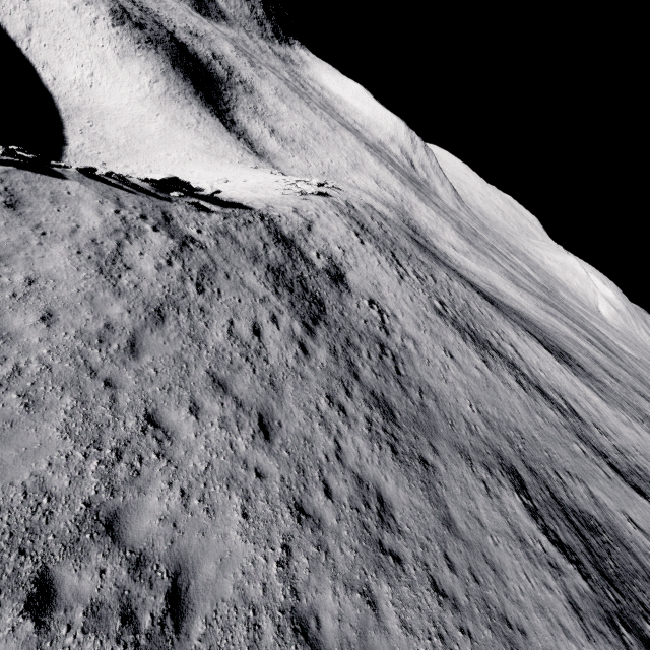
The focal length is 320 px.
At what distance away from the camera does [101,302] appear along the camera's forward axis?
29.8 ft

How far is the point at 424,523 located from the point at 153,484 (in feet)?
25.0

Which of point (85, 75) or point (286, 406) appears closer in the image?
point (286, 406)

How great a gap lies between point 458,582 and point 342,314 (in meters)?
11.2

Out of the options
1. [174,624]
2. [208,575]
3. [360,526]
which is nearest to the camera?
[174,624]

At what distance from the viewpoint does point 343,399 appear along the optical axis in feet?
39.0

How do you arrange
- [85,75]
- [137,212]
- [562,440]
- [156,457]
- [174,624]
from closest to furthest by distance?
[174,624], [156,457], [137,212], [562,440], [85,75]

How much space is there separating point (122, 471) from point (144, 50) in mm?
90982

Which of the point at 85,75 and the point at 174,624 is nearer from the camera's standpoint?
the point at 174,624

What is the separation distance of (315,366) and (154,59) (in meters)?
86.8

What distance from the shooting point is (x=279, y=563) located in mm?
6754

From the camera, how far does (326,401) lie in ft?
37.1

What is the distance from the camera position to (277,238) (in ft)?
62.2

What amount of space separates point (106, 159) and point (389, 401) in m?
60.3

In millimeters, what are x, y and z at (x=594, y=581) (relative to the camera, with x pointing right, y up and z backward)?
(9801, -9321, -11812)

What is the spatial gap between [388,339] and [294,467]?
10.2 m

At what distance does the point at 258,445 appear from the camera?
336 inches

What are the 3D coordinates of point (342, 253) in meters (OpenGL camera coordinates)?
(1.27, 5.13, -23.30)

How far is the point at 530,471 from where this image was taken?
15.5 metres

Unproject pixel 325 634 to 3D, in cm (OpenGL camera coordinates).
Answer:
(1, -597, -627)

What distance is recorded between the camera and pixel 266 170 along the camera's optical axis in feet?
190

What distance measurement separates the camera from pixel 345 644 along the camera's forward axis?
6.33 meters

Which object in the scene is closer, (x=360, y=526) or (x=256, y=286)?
(x=360, y=526)
